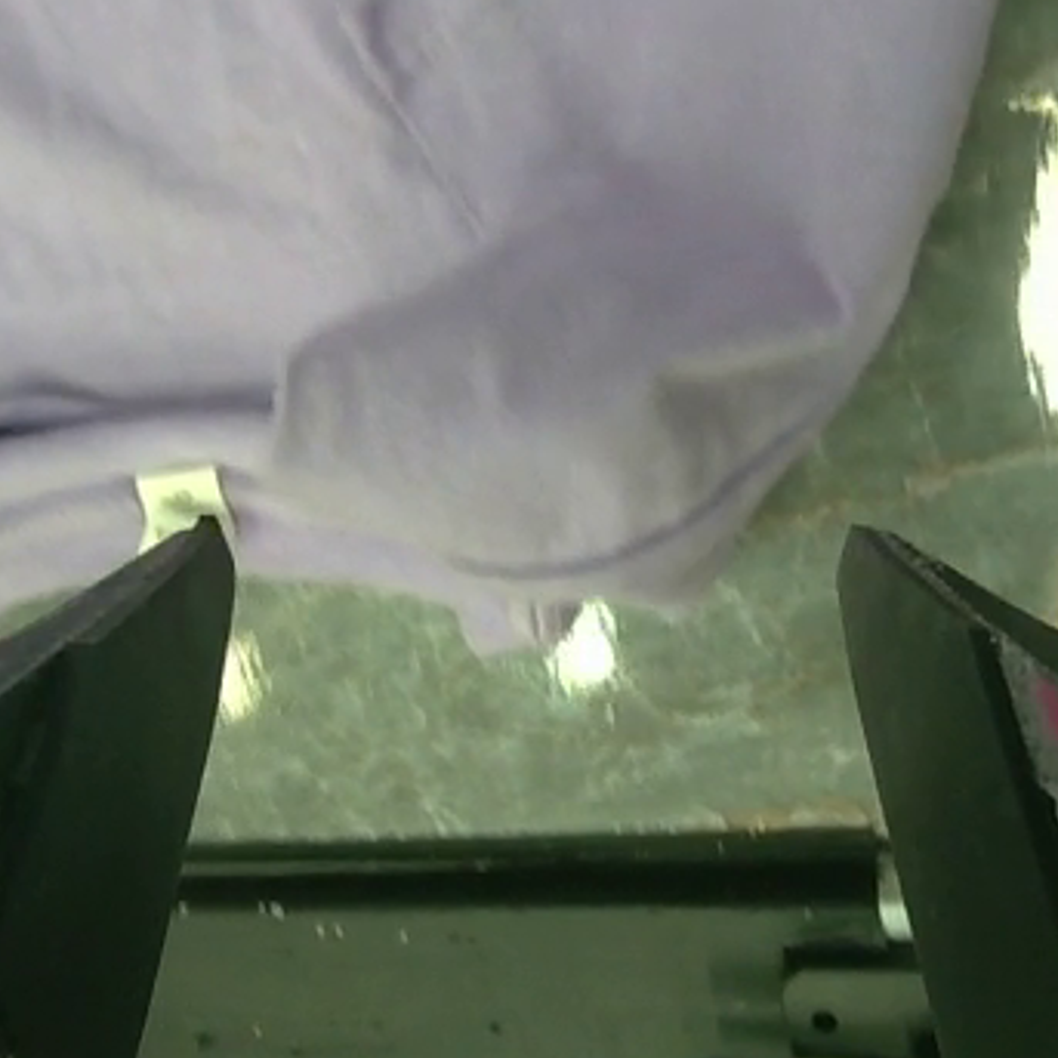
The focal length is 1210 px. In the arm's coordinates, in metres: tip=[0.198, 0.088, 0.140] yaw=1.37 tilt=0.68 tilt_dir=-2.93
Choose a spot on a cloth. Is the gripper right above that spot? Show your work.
Cloth: at (380, 81)
Where the gripper would land: (639, 429)
Offset right in the image ≈ -0.077 m
Offset up in the image ≈ 0.056 m
Image right, in the arm's axes = (cos(yaw), sin(yaw)) = (cos(1.37), sin(1.37)) = (0.199, 0.980)
Image up, in the arm's axes = (-sin(yaw), cos(yaw)) = (-0.980, 0.199)
Move = offset right × image right + offset up × image up = -0.077 × (0.199, 0.980) + 0.056 × (-0.980, 0.199) = (-0.070, -0.064) m
Target = tip + move = (0.198, 0.088) + (-0.070, -0.064) = (0.128, 0.024) m
Length of the move = √((-0.070)² + (-0.064)²) = 0.095 m
Lined up (within 0.02 m)? 0.095 ≥ 0.02, so no
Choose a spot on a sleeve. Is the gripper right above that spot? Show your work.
Sleeve: at (683, 57)
Where the gripper would land: (639, 429)
Offset right in the image ≈ -0.008 m, after correcting for the viewing angle (in raw pixels, the point is right of the landing spot)
Offset up in the image ≈ 0.061 m
Image right, in the arm's axes = (cos(yaw), sin(yaw)) = (cos(1.37), sin(1.37)) = (0.199, 0.980)
Image up, in the arm's axes = (-sin(yaw), cos(yaw)) = (-0.980, 0.199)
Move = offset right × image right + offset up × image up = -0.008 × (0.199, 0.980) + 0.061 × (-0.980, 0.199) = (-0.061, 0.004) m
Target = tip + move = (0.198, 0.088) + (-0.061, 0.004) = (0.137, 0.092) m
Length of the move = √((-0.061)² + 0.004²) = 0.061 m
Lined up (within 0.02 m)? 0.061 ≥ 0.02, so no
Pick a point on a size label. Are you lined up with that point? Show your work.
Size label: at (174, 498)
Where the gripper would land: (639, 429)
Offset right in the image ≈ -0.134 m
Offset up in the image ≈ -0.047 m
Image right, in the arm's axes = (cos(yaw), sin(yaw)) = (cos(1.37), sin(1.37)) = (0.199, 0.980)
Image up, in the arm's axes = (-sin(yaw), cos(yaw)) = (-0.980, 0.199)
Move = offset right × image right + offset up × image up = -0.134 × (0.199, 0.980) + (-0.047) × (-0.980, 0.199) = (0.019, -0.141) m
Target = tip + move = (0.198, 0.088) + (0.019, -0.141) = (0.217, -0.053) m
Length of the move = √(0.019² + (-0.141)²) = 0.142 m
Lined up (within 0.02 m)? 0.142 ≥ 0.02, so no
